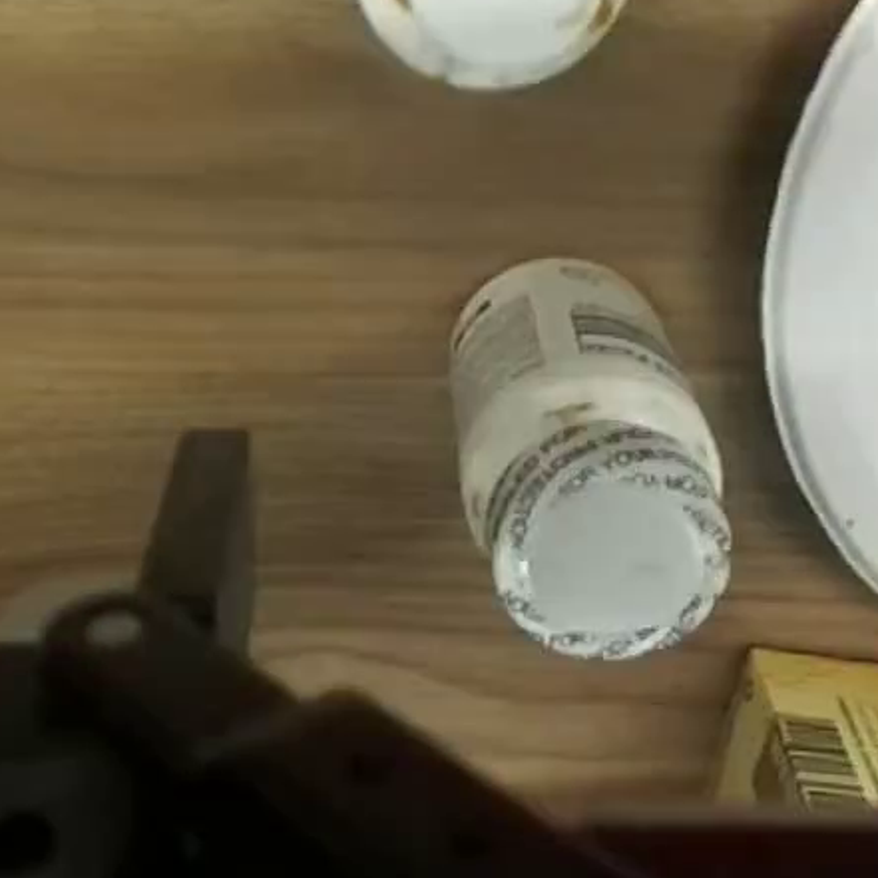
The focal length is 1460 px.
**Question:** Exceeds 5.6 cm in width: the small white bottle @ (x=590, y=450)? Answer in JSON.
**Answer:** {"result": false}

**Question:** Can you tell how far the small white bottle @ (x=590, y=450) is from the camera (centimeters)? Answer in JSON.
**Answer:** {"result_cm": 23.4}

